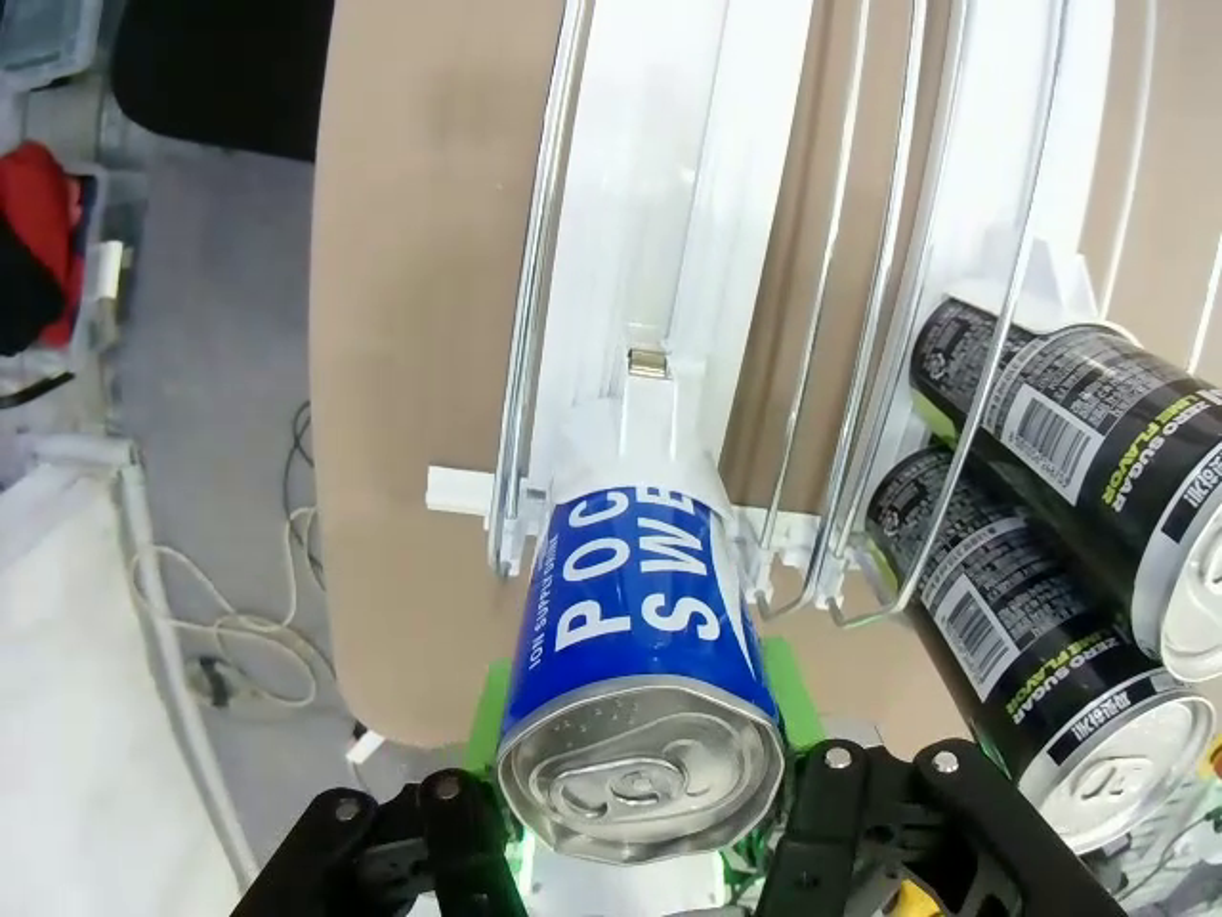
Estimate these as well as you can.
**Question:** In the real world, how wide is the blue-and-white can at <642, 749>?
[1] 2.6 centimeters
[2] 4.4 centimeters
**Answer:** 2

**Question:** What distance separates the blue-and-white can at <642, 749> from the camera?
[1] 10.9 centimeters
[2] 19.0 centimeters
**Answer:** 1

